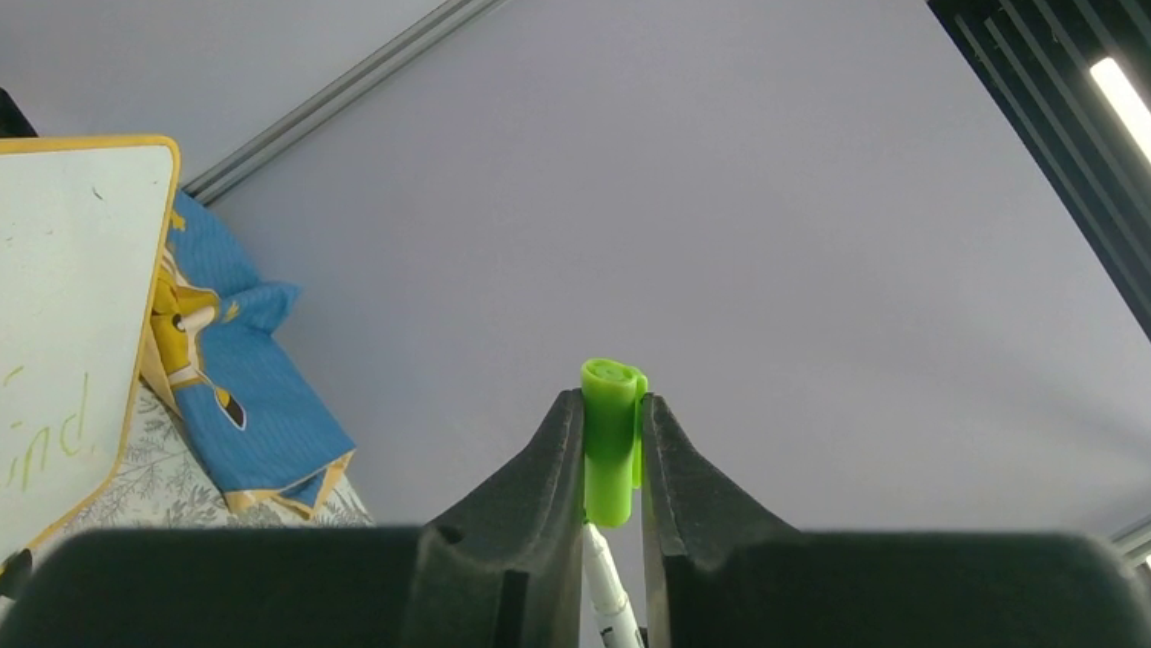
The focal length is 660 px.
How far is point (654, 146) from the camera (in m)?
0.86
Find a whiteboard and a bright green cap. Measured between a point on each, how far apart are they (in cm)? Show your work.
Whiteboard: pixel (71, 195), depth: about 35.6 cm
Bright green cap: pixel (616, 383), depth: about 14.1 cm
Difference across the image: about 31.3 cm
Depth difference = 35.6 - 14.1 = 21.5 cm
Straight-line distance = sqrt(difference across the image^2 + depth difference^2) = sqrt(31.3^2 + 21.5^2) = 38.0 cm
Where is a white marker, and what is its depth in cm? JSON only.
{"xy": [616, 628], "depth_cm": 18.3}
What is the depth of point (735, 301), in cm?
84.7
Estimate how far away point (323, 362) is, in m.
0.90
